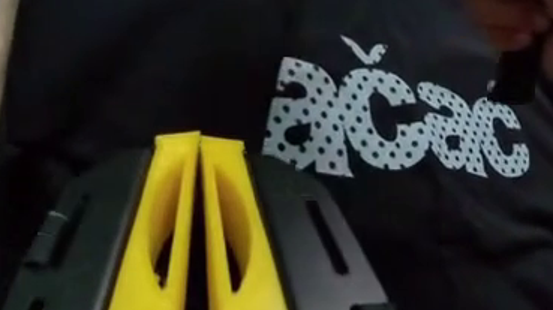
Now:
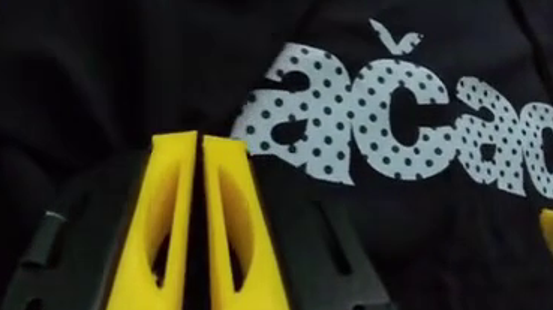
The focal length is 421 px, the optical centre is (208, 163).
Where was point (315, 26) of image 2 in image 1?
[296, 45]
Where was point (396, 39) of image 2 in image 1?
[366, 51]
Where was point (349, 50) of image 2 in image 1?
[331, 62]
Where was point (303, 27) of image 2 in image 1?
[287, 47]
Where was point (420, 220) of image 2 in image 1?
[414, 198]
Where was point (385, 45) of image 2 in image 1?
[358, 56]
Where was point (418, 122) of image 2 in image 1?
[395, 120]
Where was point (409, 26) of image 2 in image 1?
[375, 38]
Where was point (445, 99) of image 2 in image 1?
[413, 100]
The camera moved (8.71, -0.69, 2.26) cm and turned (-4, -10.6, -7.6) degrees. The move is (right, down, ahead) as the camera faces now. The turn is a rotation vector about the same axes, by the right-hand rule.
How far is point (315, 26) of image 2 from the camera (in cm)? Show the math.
In image 1: (296, 45)
Lens distortion: too large to triangulate
Depth ~ 31.8 cm
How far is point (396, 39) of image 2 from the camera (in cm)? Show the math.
In image 1: (366, 51)
Lens distortion: too large to triangulate
Depth ~ 33.9 cm
